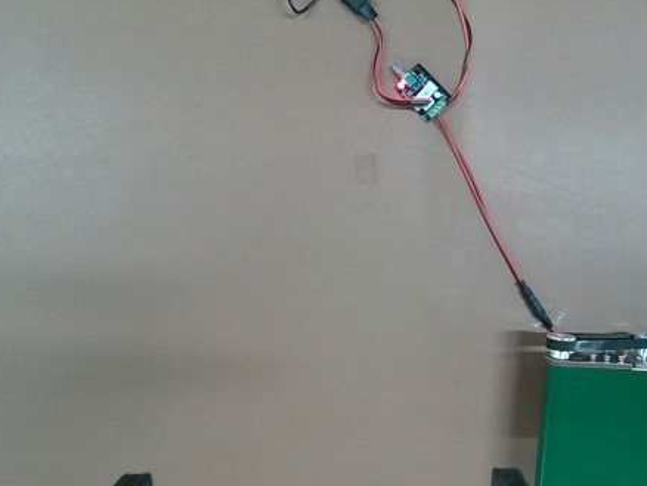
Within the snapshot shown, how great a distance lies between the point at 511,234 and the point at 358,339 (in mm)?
195

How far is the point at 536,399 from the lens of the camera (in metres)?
0.599

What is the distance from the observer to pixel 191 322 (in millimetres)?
597

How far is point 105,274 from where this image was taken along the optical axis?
59.5 cm

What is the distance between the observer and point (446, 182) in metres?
0.585

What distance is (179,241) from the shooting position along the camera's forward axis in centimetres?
59.2

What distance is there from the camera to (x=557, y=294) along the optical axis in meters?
0.591

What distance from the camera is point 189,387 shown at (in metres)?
0.602

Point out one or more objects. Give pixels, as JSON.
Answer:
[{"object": "red wire", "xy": [483, 211]}]

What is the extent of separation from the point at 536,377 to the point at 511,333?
5.7cm

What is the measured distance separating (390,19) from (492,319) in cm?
32.4

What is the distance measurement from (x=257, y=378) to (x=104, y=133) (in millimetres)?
291

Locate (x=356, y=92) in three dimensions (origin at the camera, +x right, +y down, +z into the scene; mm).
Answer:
(34, -151, 580)

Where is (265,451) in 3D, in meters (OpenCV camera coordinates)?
(-0.062, 0.222, 0.606)

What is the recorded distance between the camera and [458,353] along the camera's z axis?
1.958 feet
